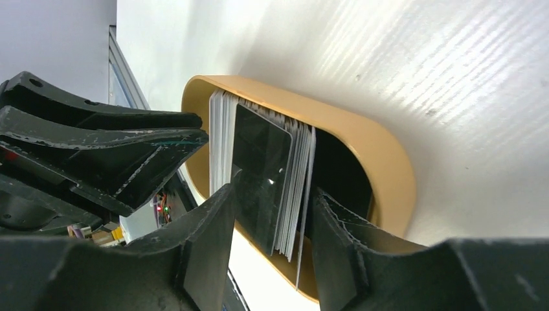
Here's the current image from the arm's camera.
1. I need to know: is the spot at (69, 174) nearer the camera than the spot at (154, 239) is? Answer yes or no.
no
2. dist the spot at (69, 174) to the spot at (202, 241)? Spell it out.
fourteen centimetres
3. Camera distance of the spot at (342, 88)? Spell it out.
sixteen centimetres
